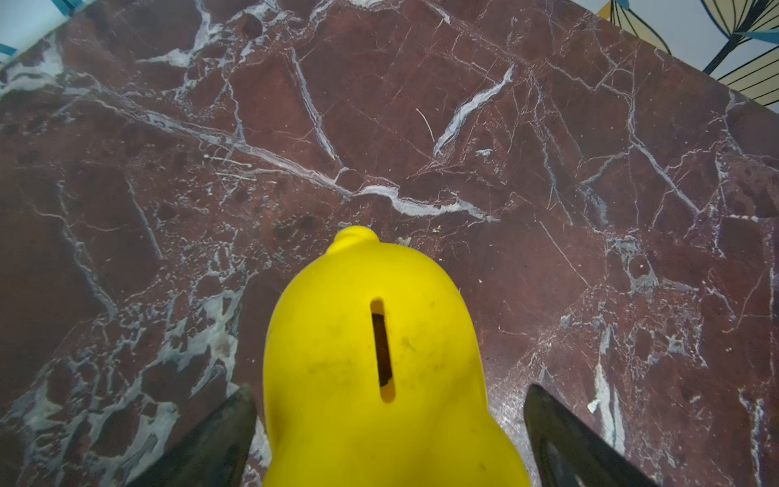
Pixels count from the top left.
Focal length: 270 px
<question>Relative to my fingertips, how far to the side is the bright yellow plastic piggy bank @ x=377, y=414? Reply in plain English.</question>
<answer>0.004 meters to the left to line up with the bright yellow plastic piggy bank.</answer>
